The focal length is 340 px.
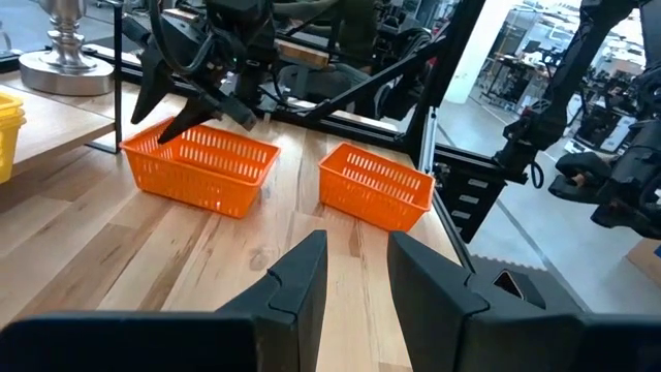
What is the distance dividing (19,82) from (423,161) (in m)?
0.703

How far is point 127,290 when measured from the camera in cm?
27.8

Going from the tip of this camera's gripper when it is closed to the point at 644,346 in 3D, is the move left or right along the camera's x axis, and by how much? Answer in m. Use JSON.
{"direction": "right", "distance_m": 0.024}

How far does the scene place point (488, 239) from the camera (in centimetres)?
235.0

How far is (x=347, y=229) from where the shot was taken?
43.5 centimetres

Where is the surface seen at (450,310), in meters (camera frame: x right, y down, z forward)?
(0.022, 0.023, 0.063)

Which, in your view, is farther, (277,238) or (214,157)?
(214,157)

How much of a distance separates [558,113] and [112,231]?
2.555ft

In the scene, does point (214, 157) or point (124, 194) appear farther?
point (214, 157)

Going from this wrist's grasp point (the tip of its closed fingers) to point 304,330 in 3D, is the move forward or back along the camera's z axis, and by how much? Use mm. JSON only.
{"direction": "back", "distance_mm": 47}

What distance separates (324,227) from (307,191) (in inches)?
3.23

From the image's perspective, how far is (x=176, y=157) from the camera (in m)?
0.463

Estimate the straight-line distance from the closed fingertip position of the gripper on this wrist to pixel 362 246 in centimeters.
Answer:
30.9

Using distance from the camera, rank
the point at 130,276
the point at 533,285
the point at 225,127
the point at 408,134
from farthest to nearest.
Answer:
the point at 408,134
the point at 225,127
the point at 533,285
the point at 130,276

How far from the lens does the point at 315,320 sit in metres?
0.077

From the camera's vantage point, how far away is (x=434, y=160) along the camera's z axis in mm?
749

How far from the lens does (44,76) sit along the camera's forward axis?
20.46 inches

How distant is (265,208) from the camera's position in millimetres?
428

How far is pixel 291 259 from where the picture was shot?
0.080 m

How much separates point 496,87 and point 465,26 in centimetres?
497.1

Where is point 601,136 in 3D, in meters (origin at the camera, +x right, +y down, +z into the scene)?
(3.680, -0.717, 4.530)

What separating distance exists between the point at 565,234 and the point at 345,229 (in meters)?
3.027

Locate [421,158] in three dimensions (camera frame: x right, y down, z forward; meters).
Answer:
(0.177, -0.061, 0.664)

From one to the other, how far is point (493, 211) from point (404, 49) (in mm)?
1730

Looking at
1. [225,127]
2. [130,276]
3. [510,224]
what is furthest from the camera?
[510,224]

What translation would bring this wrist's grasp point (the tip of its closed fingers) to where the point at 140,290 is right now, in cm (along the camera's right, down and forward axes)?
(-17.3, 6.7, 17.2)
